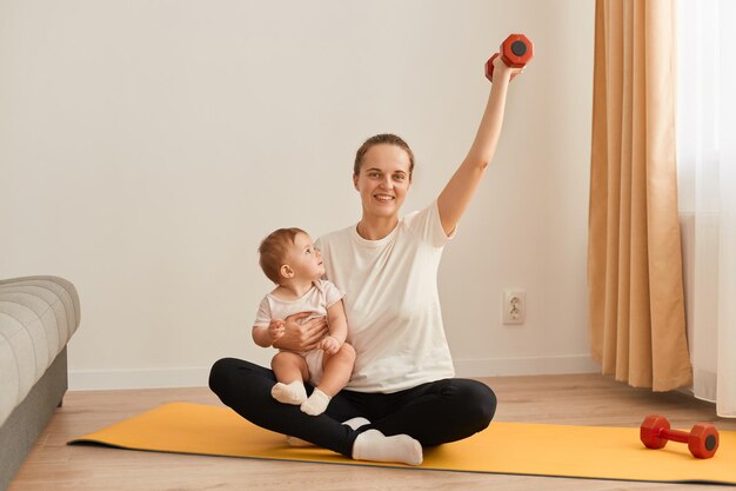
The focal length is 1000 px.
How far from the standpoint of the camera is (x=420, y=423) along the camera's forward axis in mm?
2207

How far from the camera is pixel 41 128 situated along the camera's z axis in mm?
3342

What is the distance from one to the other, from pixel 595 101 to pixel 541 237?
532mm

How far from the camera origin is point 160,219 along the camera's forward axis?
11.2ft

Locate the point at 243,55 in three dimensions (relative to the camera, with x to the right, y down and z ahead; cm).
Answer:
(-43, -66, 347)

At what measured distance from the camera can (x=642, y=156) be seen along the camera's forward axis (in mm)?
3105

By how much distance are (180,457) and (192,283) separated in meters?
1.20

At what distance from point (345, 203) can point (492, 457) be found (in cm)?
144

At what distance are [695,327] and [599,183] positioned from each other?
0.80 meters

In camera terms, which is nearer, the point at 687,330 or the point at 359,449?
the point at 359,449

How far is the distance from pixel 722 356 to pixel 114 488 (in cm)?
160

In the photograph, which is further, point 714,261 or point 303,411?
point 714,261

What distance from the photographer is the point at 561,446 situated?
2395 mm

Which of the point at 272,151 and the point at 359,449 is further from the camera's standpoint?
the point at 272,151

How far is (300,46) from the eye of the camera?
138 inches

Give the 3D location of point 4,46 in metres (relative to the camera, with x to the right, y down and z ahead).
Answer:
(-1.21, -0.66, 3.31)

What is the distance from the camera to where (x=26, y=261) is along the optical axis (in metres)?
3.33

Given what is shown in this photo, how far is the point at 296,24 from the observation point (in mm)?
3498

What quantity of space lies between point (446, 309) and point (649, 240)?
0.86 metres

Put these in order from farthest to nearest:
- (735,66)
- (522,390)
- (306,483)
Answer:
(522,390) > (735,66) > (306,483)

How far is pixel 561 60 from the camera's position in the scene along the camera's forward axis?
3686mm

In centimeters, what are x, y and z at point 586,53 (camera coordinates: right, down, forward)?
(81, -71, 370)

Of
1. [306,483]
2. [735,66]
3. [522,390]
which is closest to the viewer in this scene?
[306,483]
